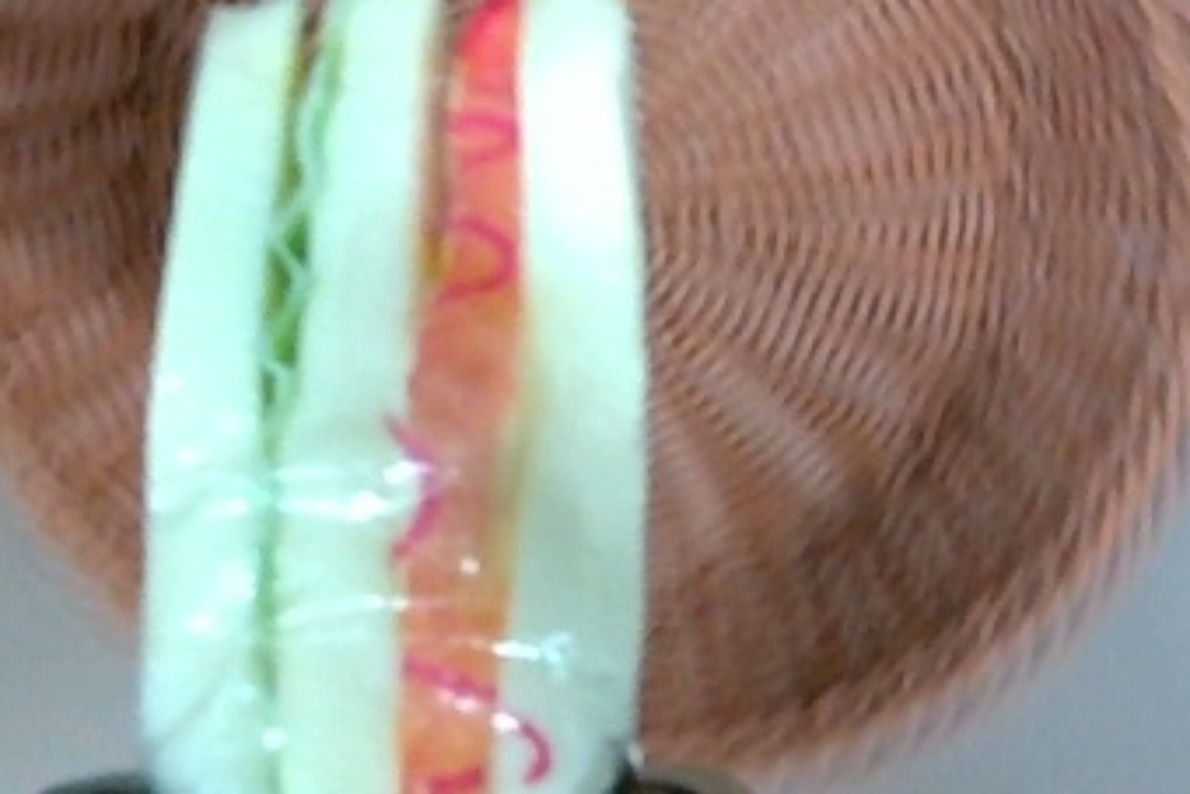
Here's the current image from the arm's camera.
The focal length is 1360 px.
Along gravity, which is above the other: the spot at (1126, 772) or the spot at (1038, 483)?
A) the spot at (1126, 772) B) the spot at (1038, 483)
B
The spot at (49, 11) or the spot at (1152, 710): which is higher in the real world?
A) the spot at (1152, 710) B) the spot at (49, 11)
B
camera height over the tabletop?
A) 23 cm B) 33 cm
B
